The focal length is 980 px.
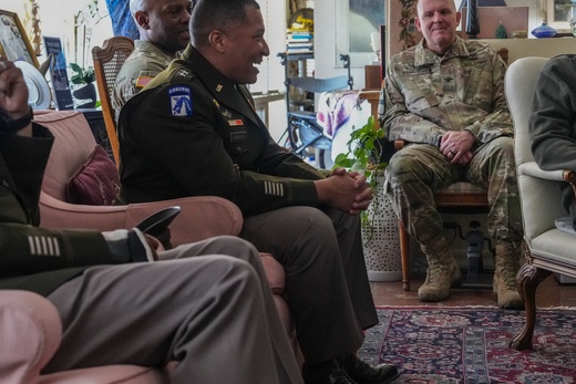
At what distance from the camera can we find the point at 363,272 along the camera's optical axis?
2.89 m

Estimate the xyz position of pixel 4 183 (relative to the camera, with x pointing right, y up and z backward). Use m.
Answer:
(-0.56, 0.02, -1.96)

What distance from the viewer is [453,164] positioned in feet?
13.6

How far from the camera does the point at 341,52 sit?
33.0 feet

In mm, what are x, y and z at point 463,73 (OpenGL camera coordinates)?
(787, 531, -4363)

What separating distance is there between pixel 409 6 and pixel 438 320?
75.2 inches

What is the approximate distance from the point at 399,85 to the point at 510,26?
91 centimetres

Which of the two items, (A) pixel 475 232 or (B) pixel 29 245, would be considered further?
(A) pixel 475 232

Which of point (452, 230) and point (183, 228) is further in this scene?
point (452, 230)

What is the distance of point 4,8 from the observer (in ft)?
16.4

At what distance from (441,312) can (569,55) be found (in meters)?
1.08

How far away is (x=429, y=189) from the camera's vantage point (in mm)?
4079

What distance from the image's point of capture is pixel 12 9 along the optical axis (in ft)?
16.7

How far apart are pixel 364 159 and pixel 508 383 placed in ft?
5.74

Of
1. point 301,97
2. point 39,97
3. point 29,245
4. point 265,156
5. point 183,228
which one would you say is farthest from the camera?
point 301,97

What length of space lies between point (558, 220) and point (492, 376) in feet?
1.87

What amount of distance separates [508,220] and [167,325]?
2507 mm

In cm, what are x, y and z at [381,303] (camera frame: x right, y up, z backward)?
(38, -45, -396)

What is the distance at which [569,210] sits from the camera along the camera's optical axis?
121 inches

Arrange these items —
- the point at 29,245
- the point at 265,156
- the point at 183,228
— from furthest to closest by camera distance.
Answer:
the point at 265,156 → the point at 183,228 → the point at 29,245

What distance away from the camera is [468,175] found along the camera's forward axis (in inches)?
163

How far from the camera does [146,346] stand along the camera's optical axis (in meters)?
1.70

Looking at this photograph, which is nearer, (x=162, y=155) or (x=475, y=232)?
(x=162, y=155)
